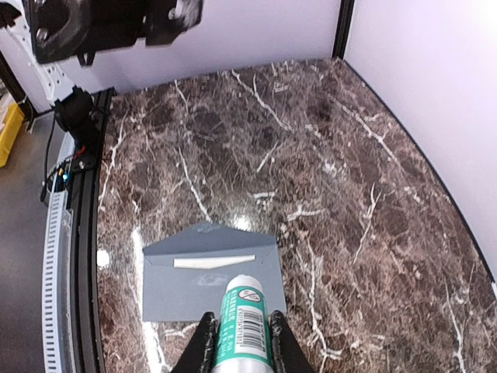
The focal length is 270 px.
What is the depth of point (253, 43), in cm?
70.2
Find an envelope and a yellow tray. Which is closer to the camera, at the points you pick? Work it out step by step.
Envelope: pixel (190, 267), depth ~ 40.1 cm
Yellow tray: pixel (14, 116), depth ~ 57.6 cm
Comparison: 40.1 < 57.6
Answer: envelope
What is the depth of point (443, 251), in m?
0.388
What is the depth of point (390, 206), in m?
0.447
